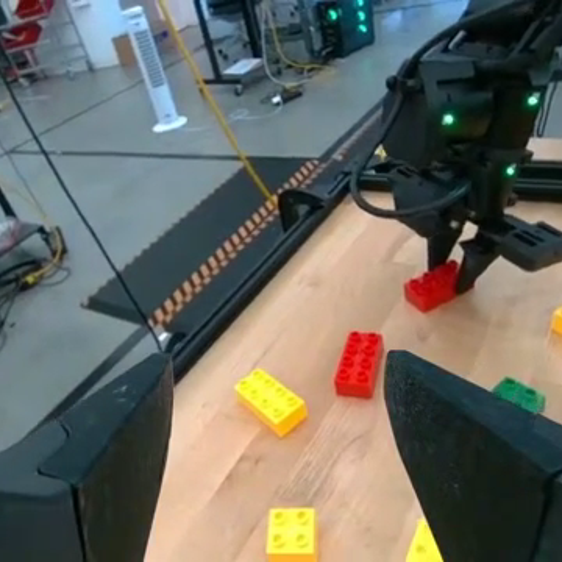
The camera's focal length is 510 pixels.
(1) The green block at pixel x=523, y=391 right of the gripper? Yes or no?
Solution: Yes
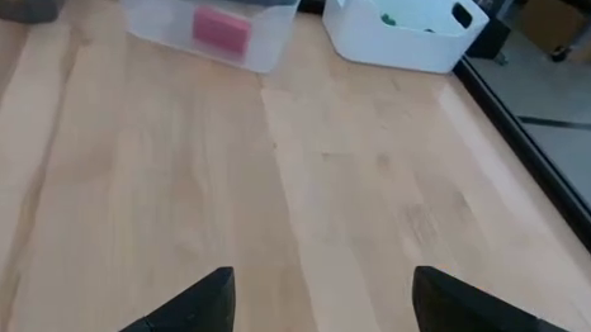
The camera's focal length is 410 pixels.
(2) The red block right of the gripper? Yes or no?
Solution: No
